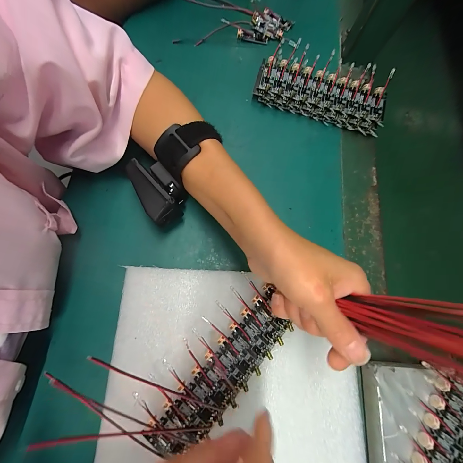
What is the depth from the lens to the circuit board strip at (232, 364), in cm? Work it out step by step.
Edge pixels: (274, 289), (153, 448)
Physical size across the line of sight ≈ 17.2 cm
Size in the image = sqrt((274 - 153)^2 + (448 - 289)^2) = 200 px
Focal length ≈ 230 px
Distance from the camera = focal length * physical size / size in the image = 230 * 17.2 / 200 = 19.8 cm
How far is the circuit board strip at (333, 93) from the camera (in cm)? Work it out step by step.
Edge pixels: (260, 65), (385, 104)
Physical size across the line of sight ≈ 16.6 cm
Size in the image = sqrt((385 - 260)^2 + (104 - 65)^2) = 131 px
Distance from the camera = focal length * physical size / size in the image = 230 * 16.6 / 131 = 29.1 cm
